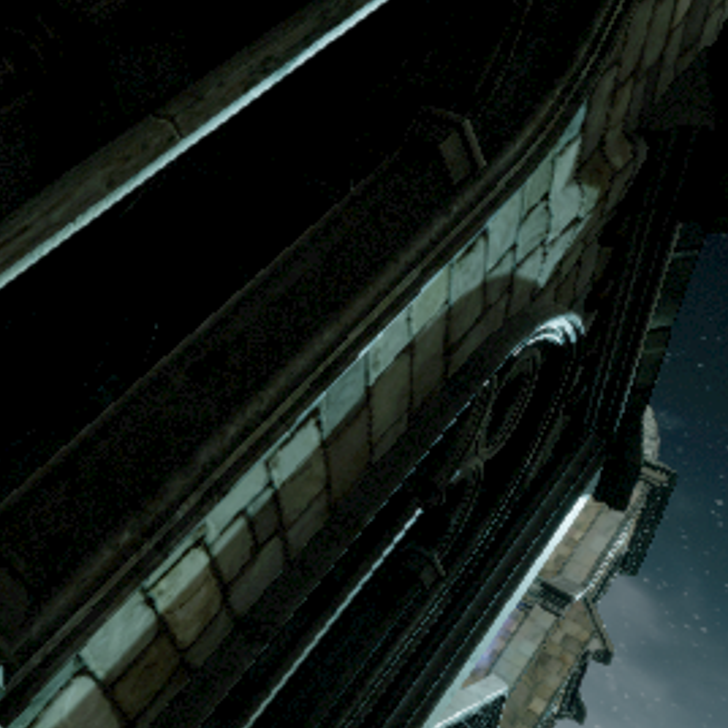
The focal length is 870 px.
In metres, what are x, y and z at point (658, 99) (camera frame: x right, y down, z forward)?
(1.76, -1.55, 5.68)

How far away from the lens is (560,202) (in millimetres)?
4888

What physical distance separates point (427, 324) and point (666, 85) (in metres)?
2.74

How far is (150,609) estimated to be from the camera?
2.97 meters

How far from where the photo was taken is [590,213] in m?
5.27

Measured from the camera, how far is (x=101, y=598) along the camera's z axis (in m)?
2.49

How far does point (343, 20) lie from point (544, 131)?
1.54 meters

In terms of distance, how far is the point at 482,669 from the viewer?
22.1 metres

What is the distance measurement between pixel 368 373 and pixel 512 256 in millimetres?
1312

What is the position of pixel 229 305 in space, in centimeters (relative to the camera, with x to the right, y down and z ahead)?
(-50, -19, 319)

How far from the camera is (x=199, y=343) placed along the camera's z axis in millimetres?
2893

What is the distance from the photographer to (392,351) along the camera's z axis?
3867mm

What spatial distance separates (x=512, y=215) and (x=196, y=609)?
7.99ft

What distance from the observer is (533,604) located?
76.3ft

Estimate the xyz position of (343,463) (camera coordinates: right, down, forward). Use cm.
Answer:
(-10, 47, 389)

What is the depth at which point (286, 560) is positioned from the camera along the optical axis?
150 inches
